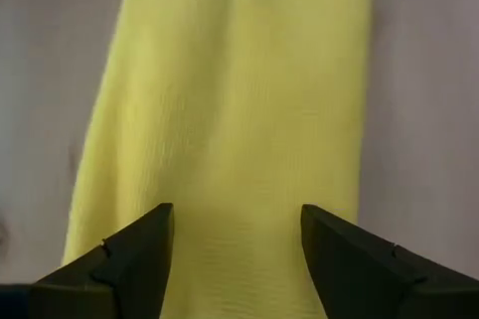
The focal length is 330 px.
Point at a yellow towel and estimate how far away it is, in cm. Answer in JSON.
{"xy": [223, 134], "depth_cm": 12.3}
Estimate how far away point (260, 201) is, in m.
0.119
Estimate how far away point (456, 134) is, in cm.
13.1
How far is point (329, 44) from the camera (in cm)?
13.2
